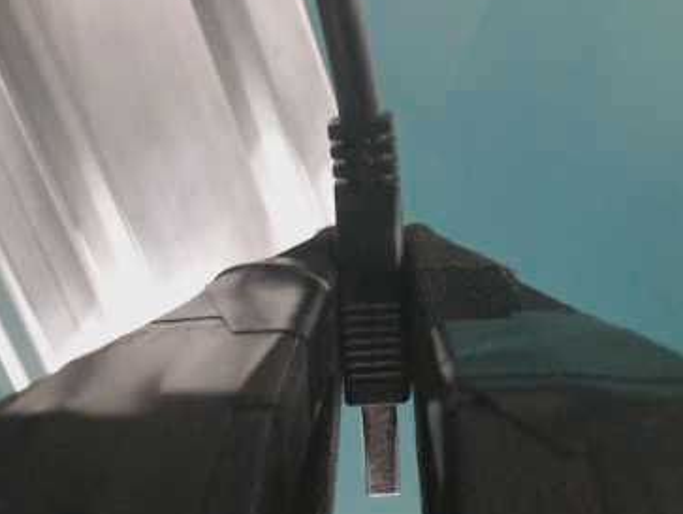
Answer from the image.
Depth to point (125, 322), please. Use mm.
Roughly 171 millimetres
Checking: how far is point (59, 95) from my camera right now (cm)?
Roughly 15.9 centimetres
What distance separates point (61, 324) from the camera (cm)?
Roughly 16.7 centimetres
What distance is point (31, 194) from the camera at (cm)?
Roughly 16.0 centimetres
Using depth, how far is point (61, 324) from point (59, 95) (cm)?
Roughly 3.2 centimetres
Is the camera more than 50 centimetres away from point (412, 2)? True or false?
False
